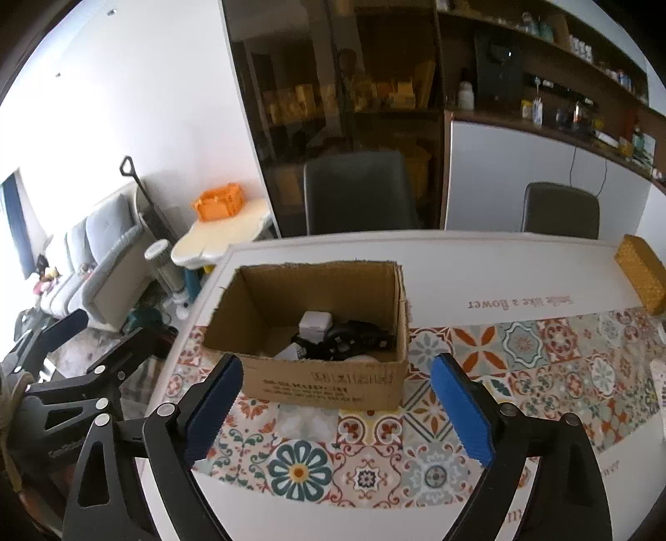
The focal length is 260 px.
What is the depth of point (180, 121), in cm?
118.6
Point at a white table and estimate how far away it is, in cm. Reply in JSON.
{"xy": [479, 266], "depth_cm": 50.9}
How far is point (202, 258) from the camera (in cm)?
118.5
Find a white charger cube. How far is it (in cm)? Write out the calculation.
Location: (315, 325)
Edge pixels: (308, 340), (320, 311)
Size in the image = sqrt((320 - 308)^2 + (340 - 311)^2) = 31 px
Actual size: about 4.8 cm
Depth = focal length * actual size / size in the image = 260 * 4.8 / 31 = 40.3 cm
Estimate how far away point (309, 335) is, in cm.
38.1
